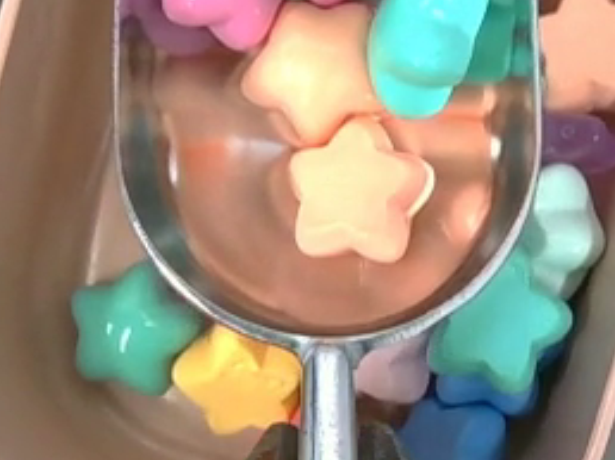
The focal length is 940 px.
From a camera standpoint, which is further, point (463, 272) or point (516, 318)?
point (516, 318)

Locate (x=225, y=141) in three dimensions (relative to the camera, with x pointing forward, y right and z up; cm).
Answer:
(13.0, -1.1, 1.2)

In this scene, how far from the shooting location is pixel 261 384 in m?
0.158

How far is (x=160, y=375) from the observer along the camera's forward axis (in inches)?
6.41

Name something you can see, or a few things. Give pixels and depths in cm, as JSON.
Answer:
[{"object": "scoop", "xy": [322, 103], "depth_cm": 13.0}, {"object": "pink tray", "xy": [3, 387], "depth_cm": 15.1}]

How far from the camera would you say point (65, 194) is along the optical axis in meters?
0.168

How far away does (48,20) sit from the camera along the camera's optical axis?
0.495 ft

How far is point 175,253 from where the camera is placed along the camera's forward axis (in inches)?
4.93

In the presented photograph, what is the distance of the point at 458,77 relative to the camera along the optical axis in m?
0.126

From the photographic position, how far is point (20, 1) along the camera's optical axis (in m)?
0.142

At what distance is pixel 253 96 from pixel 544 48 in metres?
0.055

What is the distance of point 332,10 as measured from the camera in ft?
0.444

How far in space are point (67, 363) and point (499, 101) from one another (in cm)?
9.0

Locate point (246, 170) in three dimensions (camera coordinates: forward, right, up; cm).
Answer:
(12.9, -0.8, 0.8)

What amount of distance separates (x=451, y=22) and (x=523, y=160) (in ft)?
0.069

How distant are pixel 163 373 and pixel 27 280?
2.8cm
